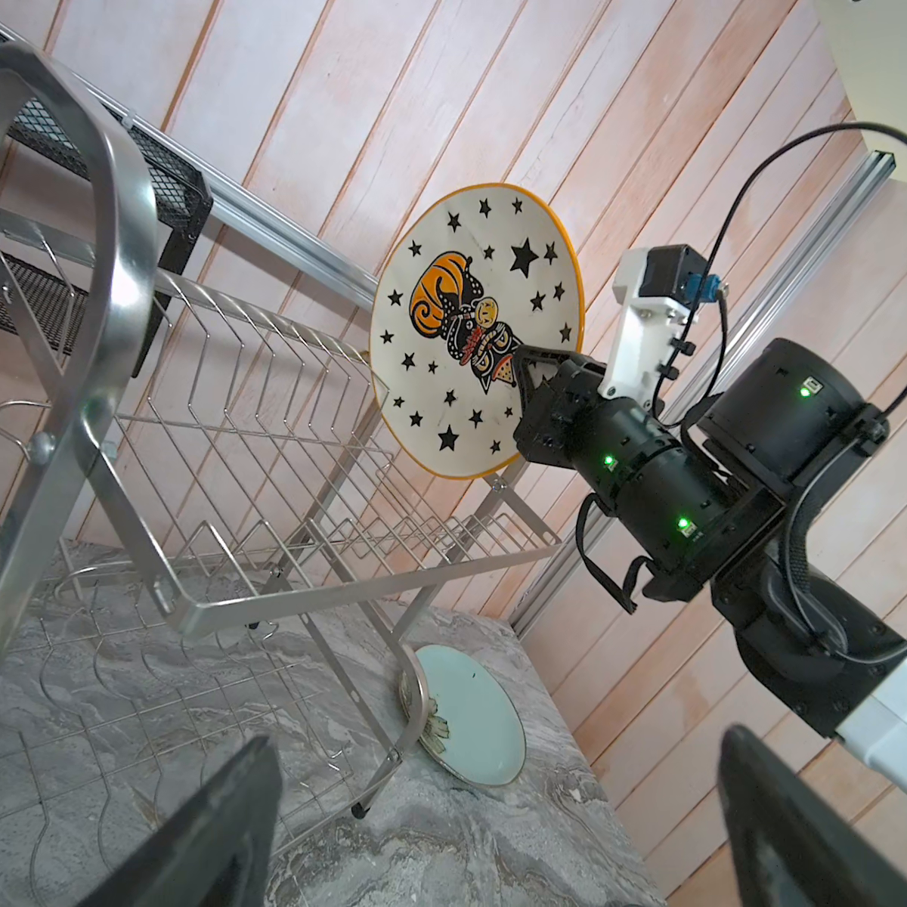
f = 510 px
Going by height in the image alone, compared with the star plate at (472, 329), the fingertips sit lower.
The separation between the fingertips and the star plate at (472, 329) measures 13 inches.
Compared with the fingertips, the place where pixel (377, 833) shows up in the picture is lower.
